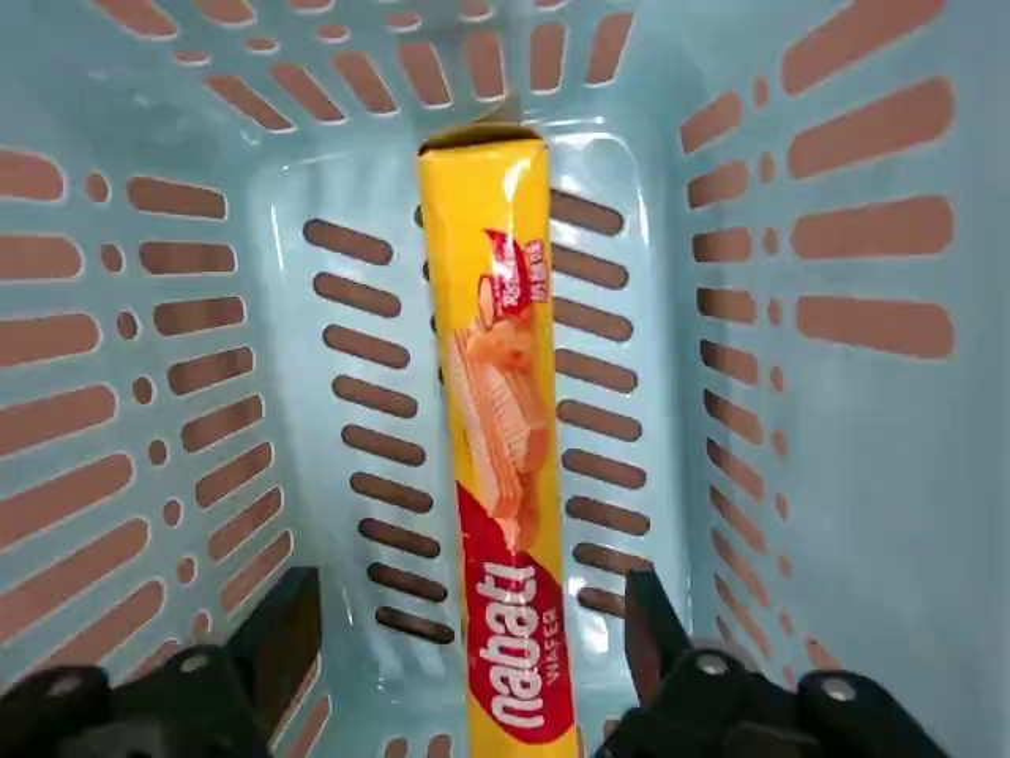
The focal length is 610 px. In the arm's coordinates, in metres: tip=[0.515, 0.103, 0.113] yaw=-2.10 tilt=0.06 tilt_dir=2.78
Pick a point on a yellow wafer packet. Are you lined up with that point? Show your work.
Yellow wafer packet: pixel (497, 476)
Spot straight below the gripper: (478, 562)
Error right in the picture ≈ 0.006 m
Error up in the picture ≈ 0.025 m
Picture right, in the arm's axes = (cos(yaw), sin(yaw)) = (cos(-2.10), sin(-2.10)) = (-0.505, -0.863)
Picture up, in the arm's axes = (-sin(yaw), cos(yaw)) = (0.863, -0.505)
Move = error right * picture right + error up * picture up = 0.006 * (-0.505, -0.863) + 0.025 * (0.863, -0.505) = (0.019, -0.018) m
Goal = tip + move = (0.515, 0.103) + (0.019, -0.018) = (0.534, 0.085) m
Distance to move = sqrt(0.019^2 + (-0.018)^2) = 0.026 m
Lined up (within 0.02 m)? 0.026 >= 0.02, so no
